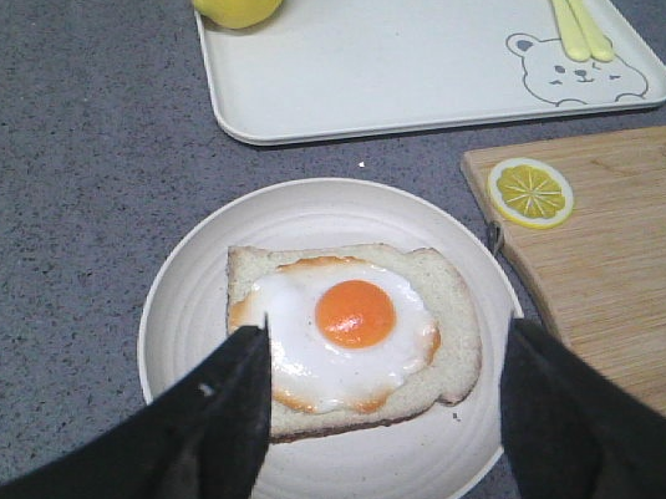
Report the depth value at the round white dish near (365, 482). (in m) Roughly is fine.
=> Roughly 0.29 meters from the viewpoint.
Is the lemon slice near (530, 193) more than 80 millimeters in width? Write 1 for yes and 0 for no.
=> 0
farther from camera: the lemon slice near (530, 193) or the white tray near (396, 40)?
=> The farther one is the white tray.
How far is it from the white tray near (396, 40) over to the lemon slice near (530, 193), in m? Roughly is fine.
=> Approximately 0.19 meters.
